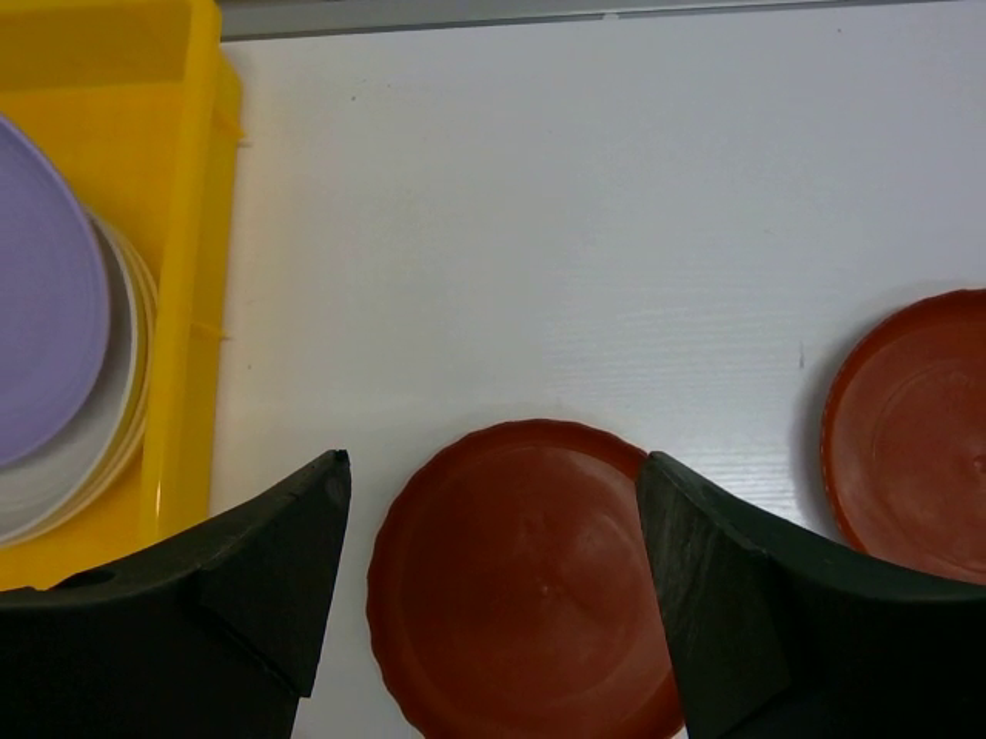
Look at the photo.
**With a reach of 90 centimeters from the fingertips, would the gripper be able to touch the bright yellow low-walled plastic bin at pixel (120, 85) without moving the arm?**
yes

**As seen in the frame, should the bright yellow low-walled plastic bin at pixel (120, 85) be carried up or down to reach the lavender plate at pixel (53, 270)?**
down

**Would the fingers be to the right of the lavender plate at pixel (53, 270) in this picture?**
yes

